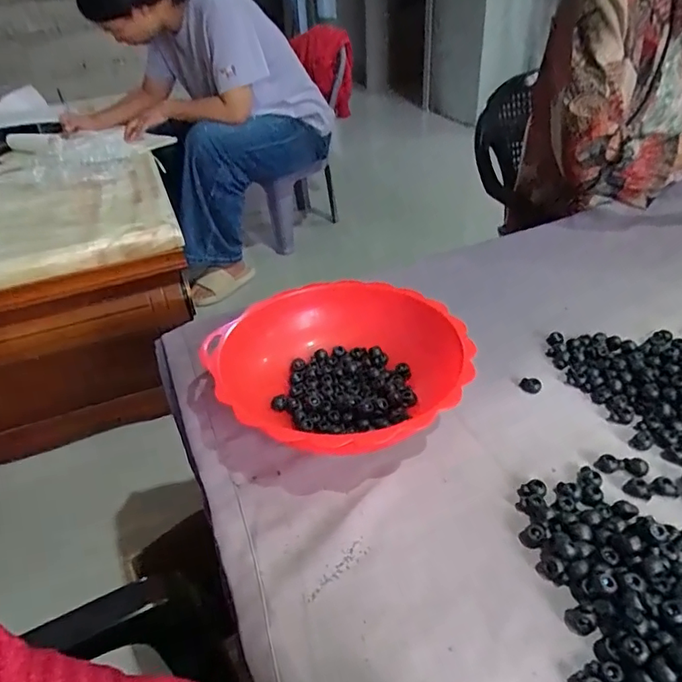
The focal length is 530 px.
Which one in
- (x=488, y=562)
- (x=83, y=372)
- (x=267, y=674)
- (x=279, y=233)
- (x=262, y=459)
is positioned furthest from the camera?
(x=279, y=233)

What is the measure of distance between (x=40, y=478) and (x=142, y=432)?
25.4cm

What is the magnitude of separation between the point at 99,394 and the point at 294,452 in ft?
3.15

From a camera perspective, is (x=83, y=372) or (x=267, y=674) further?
(x=83, y=372)

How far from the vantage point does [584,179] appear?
812 mm

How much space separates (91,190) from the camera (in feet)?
4.12

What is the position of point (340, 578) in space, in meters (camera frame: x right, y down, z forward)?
(-0.001, 0.177, 0.399)

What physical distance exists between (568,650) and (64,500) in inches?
48.20

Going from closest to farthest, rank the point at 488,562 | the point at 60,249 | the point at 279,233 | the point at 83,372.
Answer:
the point at 488,562
the point at 60,249
the point at 83,372
the point at 279,233

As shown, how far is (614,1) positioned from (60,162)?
1.36m

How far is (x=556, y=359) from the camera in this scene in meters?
0.59

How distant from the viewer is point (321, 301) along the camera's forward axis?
23.41 inches

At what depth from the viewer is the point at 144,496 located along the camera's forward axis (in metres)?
1.12

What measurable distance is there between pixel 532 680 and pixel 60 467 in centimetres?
123.1

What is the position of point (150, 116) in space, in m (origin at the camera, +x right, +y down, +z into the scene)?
(-0.601, -0.708, 1.622)

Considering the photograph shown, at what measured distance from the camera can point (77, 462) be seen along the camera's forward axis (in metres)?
1.28

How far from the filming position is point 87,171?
4.595ft

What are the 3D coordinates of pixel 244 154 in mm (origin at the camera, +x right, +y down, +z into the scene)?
(-304, -586, 1630)

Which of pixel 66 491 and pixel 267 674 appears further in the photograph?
pixel 66 491

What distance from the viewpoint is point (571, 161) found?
2.665 ft

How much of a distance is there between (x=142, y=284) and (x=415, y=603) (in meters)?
0.94

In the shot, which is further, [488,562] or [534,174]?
[534,174]

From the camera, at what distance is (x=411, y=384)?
1.819ft
